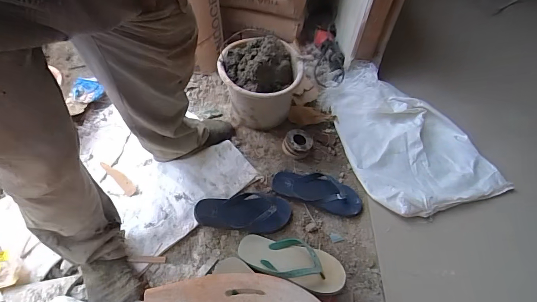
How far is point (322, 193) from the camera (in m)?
0.94
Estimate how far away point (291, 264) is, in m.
0.78
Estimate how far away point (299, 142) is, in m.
1.01
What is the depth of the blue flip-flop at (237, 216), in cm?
89.5
